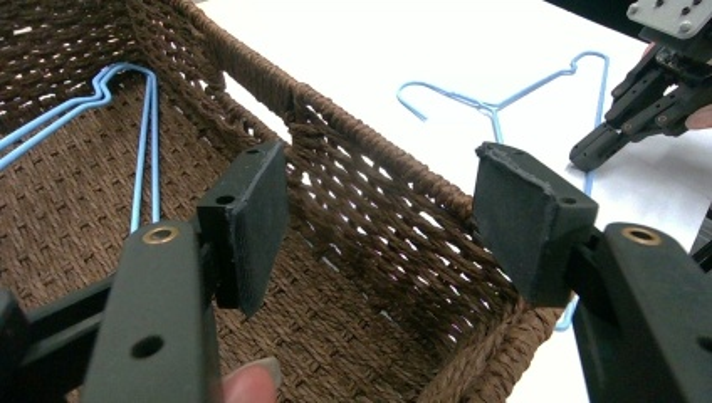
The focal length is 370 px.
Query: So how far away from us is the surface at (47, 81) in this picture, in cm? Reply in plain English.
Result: The distance between the lens and the surface at (47, 81) is 29.8 cm.
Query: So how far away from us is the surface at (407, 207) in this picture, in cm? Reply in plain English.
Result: The distance between the lens and the surface at (407, 207) is 16.6 cm.
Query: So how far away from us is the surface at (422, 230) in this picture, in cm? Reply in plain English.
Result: The distance between the lens and the surface at (422, 230) is 16.6 cm.
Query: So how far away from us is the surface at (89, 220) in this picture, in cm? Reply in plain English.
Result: The distance between the lens and the surface at (89, 220) is 24.7 cm.
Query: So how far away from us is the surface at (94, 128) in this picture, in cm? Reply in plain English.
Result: The distance between the lens and the surface at (94, 128) is 29.8 cm.
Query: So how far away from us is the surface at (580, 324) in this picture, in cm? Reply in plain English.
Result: The distance between the lens and the surface at (580, 324) is 7.7 cm.
